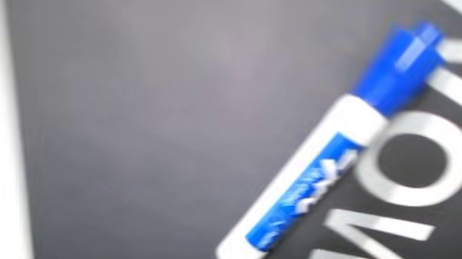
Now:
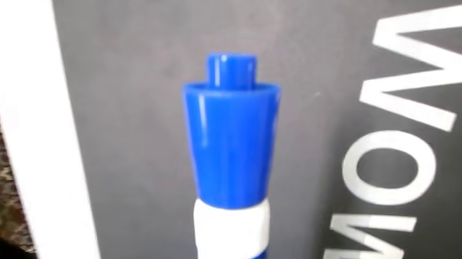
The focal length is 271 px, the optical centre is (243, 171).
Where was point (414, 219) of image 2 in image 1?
[431, 227]
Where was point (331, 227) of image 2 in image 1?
[327, 224]
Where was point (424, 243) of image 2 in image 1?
[434, 256]
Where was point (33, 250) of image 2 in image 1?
out of view
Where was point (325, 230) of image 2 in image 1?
[320, 227]
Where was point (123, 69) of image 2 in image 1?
out of view
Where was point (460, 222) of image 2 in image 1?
out of view
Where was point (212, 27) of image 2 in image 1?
out of view
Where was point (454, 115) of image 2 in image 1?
out of view
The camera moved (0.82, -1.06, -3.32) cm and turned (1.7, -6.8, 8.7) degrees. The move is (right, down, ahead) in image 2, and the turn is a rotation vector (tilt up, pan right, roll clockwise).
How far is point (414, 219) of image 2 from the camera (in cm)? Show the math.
Match in image 1: (431, 227)
Lens distortion: small
Corrected for the turn = (431, 227) rotated by (-1.7, 6.8, -8.7) degrees = (492, 207)
Disparity in x = 492 − 414 = 78 px
Pixels from centre = 492 − 243 = 249 px
Depth = (focal length × move right − pixels from centre × move ahead) ÷ disparity = (271 × 0.82 − 249 × (-3.32)) ÷ 78 = (222.22 − (-826.68)) ÷ 78 = 1048.9 ÷ 78 = 13.4 cm
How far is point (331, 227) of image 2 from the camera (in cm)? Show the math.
Match in image 1: (327, 224)
Lens distortion: small
Corrected for the turn = (327, 224) rotated by (-1.7, 6.8, -8.7) degrees = (373, 219)
Disparity in x = 373 − 331 = 42 px
Pixels from centre = 373 − 243 = 130 px
Depth = (focal length × move right − pixels from centre × move ahead) ÷ disparity = (271 × 0.82 − 130 × (-3.32)) ÷ 42 = (222.22 − (-431.6)) ÷ 42 = 653.82 ÷ 42 = 15.6 cm
